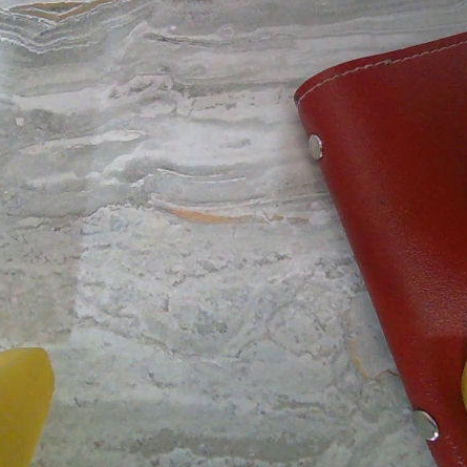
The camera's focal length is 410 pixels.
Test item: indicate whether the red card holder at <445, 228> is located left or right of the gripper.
Right
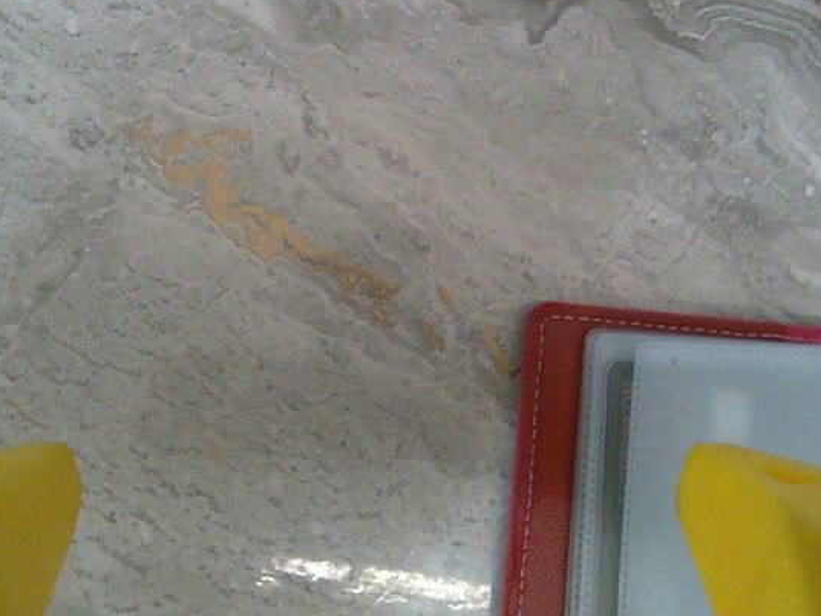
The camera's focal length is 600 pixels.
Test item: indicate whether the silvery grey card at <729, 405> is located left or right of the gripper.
Right
